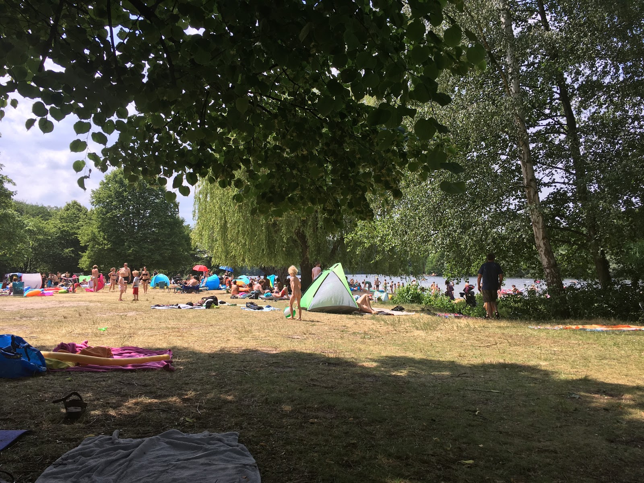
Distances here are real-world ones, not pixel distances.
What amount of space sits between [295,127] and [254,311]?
11435 mm

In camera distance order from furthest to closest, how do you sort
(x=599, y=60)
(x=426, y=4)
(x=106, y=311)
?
(x=106, y=311), (x=599, y=60), (x=426, y=4)

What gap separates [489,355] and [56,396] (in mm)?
6157

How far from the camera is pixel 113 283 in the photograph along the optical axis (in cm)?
3294

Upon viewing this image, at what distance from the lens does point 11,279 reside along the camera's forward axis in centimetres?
3469

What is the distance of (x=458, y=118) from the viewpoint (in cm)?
1285

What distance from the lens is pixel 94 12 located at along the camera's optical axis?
4.29 metres

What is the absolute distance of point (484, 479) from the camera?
295cm

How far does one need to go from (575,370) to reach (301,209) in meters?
4.38

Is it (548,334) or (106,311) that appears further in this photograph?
(106,311)

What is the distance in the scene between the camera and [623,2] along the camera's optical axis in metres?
10.8

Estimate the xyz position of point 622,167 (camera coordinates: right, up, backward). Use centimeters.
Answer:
(724, 179, -1051)

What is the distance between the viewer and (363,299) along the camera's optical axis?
50.3 feet

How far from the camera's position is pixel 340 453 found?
11.0ft

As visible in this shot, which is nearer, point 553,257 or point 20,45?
point 20,45

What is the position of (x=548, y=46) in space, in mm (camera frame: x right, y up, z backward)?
(6361, 5488, -12266)

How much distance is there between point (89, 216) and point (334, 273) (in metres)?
48.2

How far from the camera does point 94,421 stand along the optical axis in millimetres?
3910

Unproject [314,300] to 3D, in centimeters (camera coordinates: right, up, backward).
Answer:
(-25, -206, -1534)

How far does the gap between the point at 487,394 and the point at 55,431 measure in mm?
4303

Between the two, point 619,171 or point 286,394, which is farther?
point 619,171

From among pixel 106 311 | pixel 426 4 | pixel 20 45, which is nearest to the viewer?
pixel 426 4

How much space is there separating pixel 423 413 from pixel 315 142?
3.06m
